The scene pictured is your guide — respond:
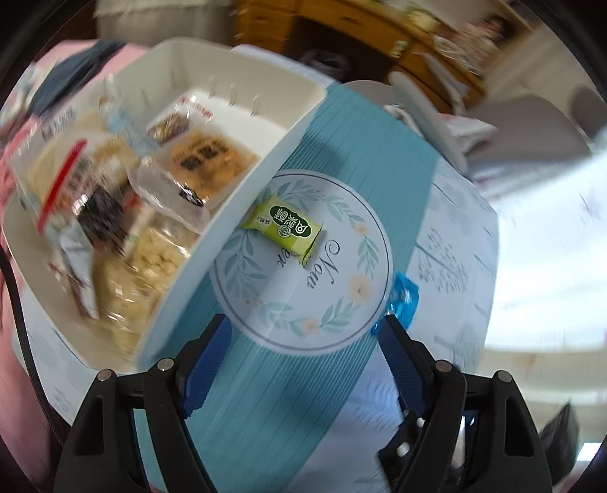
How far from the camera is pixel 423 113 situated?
32.4 cm

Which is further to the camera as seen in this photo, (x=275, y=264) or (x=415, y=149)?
(x=415, y=149)

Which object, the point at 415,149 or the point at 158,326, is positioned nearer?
the point at 158,326

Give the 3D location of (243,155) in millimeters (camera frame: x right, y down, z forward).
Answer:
(-58, -89, 210)

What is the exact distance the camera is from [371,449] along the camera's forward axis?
0.653 feet

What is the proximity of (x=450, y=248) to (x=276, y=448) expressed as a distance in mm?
352

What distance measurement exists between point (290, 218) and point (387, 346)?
159 mm

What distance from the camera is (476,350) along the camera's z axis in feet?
0.91

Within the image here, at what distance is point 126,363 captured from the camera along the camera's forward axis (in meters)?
0.12

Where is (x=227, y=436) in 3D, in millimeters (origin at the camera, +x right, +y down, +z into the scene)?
(-77, 191, 169)

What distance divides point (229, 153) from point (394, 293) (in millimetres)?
226

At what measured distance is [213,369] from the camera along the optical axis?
8.4cm

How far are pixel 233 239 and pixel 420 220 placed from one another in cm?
24.6

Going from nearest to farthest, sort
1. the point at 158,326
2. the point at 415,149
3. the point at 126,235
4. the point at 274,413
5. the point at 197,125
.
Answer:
the point at 158,326, the point at 126,235, the point at 274,413, the point at 197,125, the point at 415,149

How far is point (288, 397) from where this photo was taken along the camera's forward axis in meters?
0.20

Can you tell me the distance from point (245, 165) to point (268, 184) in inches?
1.85

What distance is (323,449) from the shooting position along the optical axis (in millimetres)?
188

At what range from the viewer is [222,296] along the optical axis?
0.685 feet

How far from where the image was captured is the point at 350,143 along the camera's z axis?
0.30 m

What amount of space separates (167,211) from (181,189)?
0.074ft

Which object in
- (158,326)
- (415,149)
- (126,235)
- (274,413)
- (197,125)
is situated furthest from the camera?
(415,149)

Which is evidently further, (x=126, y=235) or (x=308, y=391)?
(x=308, y=391)

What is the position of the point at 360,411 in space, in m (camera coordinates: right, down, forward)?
(0.066, 0.185, 0.211)
